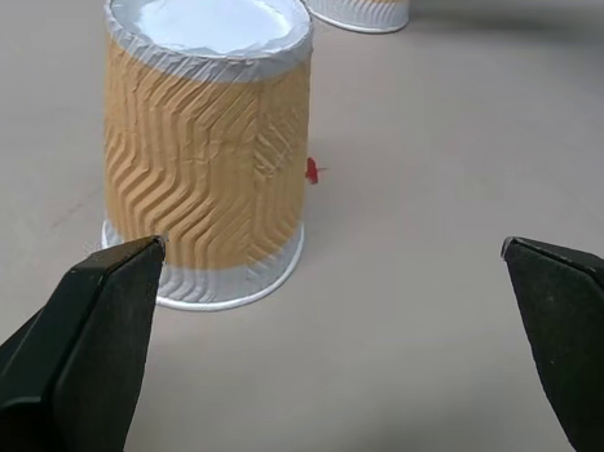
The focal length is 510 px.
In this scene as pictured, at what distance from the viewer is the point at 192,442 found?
0.14 meters

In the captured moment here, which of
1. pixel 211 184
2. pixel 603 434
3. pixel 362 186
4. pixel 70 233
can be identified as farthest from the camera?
pixel 362 186

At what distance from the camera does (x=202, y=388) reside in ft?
0.50

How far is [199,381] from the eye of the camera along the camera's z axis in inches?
6.05

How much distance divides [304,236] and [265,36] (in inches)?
3.34

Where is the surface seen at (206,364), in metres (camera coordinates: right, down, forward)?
(-0.030, 0.043, 0.158)

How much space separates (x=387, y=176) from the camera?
0.23m

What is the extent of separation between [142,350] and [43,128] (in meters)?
0.17

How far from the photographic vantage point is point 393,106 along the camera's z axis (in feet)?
0.90

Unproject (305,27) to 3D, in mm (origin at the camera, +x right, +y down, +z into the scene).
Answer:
(1, -56, 144)

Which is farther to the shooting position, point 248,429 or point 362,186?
point 362,186

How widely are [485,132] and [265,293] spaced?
0.529 ft

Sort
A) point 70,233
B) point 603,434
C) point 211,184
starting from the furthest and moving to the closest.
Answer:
point 70,233 > point 211,184 > point 603,434

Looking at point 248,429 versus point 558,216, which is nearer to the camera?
point 248,429

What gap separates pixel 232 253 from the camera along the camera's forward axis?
163 millimetres

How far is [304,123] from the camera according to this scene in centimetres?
15.7

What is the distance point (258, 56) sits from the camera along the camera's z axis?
0.13 metres

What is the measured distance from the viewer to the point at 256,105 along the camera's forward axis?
136mm

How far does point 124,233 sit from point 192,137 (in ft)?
0.15

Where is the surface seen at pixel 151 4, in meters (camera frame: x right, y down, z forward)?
(-0.042, -0.062, 0.139)

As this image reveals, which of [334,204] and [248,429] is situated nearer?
[248,429]

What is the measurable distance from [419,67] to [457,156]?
0.08 m

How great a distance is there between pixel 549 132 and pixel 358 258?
0.15 m
